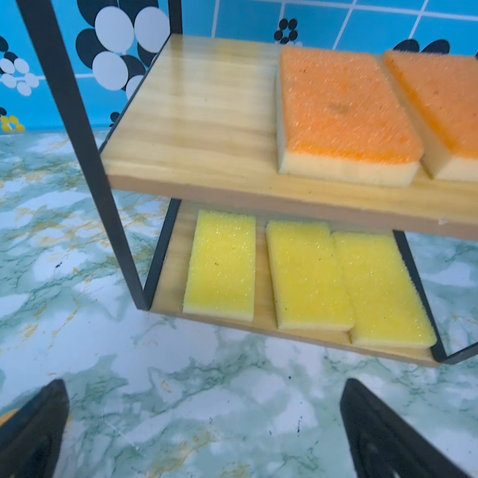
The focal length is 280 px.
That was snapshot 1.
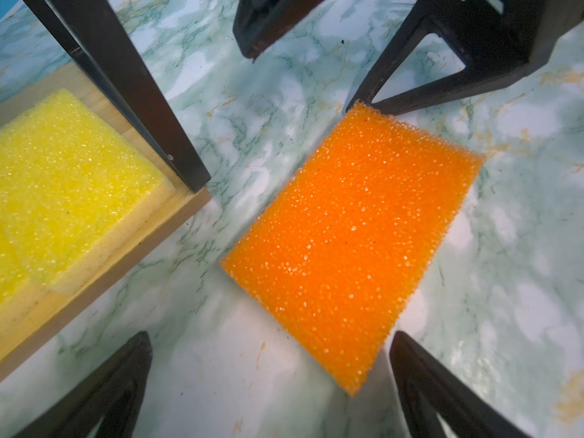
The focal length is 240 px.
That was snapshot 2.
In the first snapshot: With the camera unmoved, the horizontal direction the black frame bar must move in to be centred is right.
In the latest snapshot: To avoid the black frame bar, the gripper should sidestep right.
